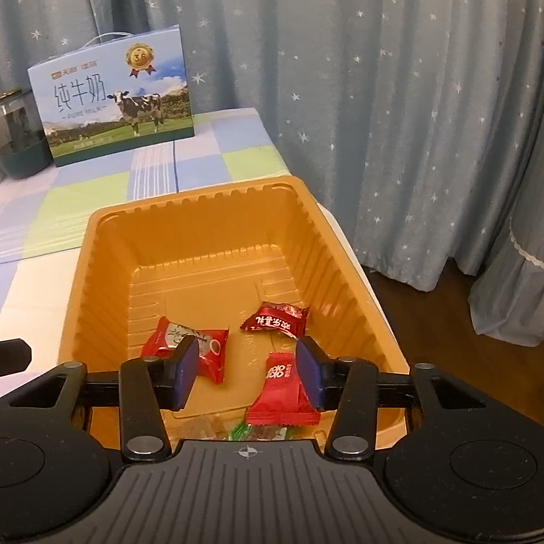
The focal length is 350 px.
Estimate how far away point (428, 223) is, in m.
1.067
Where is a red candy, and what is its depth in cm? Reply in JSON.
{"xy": [283, 317], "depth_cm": 27.8}
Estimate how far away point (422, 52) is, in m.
0.741
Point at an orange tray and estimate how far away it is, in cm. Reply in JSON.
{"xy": [197, 258], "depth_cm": 36.0}
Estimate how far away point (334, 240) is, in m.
0.268
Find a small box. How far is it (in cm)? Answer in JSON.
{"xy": [116, 95], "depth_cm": 52.2}
